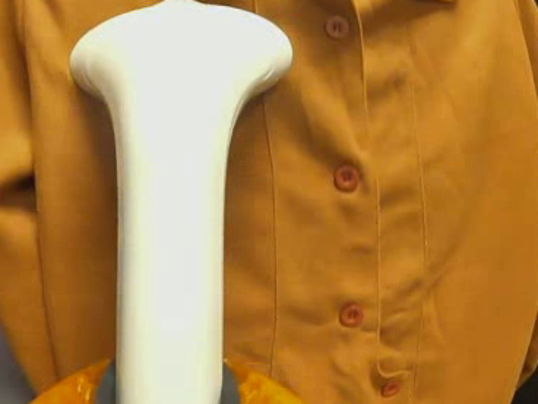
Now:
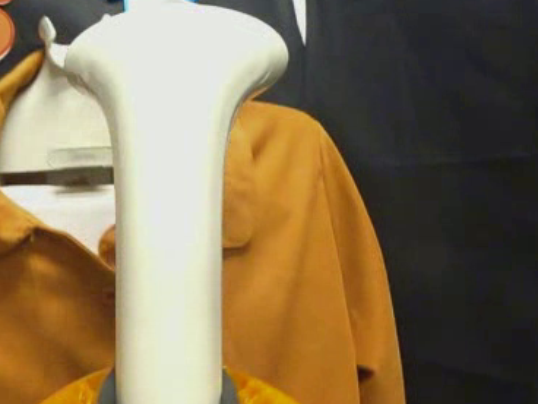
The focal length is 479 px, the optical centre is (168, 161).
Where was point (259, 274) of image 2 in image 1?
[468, 36]
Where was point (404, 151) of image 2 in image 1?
hidden
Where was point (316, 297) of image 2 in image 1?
[514, 72]
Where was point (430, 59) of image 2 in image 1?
out of view
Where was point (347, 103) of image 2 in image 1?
out of view
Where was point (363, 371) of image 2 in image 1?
out of view
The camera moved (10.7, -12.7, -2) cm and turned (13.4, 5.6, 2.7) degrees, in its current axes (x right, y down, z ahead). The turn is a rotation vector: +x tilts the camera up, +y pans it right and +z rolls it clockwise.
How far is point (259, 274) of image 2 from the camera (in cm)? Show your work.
In image 1: (468, 36)
Lens distortion: too large to triangulate
Estimated depth ~ 31.7 cm
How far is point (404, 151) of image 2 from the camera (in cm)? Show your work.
In image 1: hidden, so can't triangulate
Estimated depth ~ 80.1 cm
